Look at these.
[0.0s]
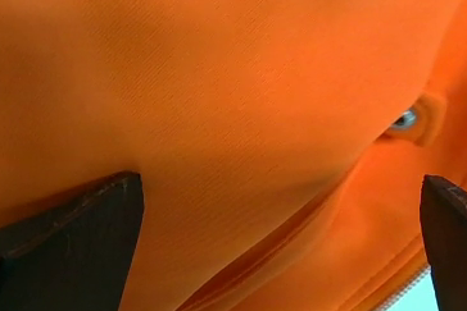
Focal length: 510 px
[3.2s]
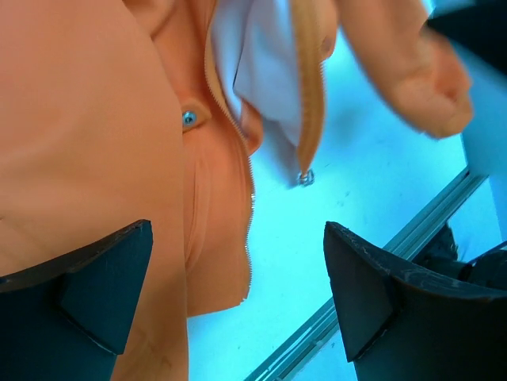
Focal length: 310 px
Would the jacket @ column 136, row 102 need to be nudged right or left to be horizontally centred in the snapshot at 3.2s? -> right
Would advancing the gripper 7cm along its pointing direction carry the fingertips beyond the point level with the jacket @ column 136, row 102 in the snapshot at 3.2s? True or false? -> False
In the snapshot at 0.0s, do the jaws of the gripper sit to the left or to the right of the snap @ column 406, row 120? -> left
